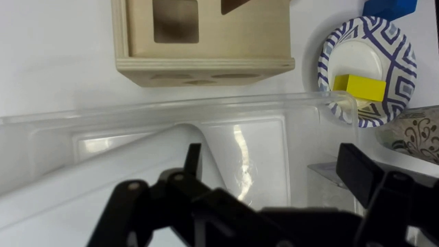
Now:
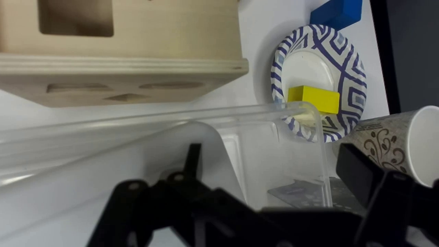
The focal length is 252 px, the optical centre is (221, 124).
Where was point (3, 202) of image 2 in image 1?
[131, 149]
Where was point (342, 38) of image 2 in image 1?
[394, 28]
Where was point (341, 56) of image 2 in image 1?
[392, 46]
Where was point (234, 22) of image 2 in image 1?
[286, 27]
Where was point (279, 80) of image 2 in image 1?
[325, 69]
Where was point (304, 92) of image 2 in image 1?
[349, 81]
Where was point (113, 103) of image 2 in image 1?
[186, 86]
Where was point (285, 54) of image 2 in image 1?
[333, 45]
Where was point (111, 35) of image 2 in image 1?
[197, 42]
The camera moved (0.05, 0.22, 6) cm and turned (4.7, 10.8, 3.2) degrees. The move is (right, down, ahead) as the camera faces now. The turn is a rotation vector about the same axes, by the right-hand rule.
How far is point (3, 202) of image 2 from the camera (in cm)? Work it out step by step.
Same point in image 1: (131, 149)
Lens distortion: small
Corrected for the turn = (131, 149) rotated by (-4.7, -10.8, -3.2) degrees = (74, 180)
Shift in x = 74 − 3 = 71 px
Pixels from centre = 74 − 221 = -147 px
Depth = (focal length × move right − pixels from centre × move ahead) ÷ shift = (252 × 0.05 − (-147) × 6) ÷ 71 = (12.6 − (-882)) ÷ 71 = 894.6 ÷ 71 = 12.6 cm
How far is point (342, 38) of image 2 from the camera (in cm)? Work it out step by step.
Same point in image 1: (394, 28)
Lens distortion: small
Corrected for the turn = (394, 28) rotated by (-4.7, -10.8, -3.2) degrees = (324, 52)
Shift in x = 324 − 342 = -18 px
Pixels from centre = 324 − 221 = 103 px
Depth = (focal length × move right − pixels from centre × move ahead) ÷ shift = (252 × 0.05 − 103 × 6) ÷ (-18) = (12.6 − 618) ÷ (-18) = -605.4 ÷ (-18) = 33.6 cm
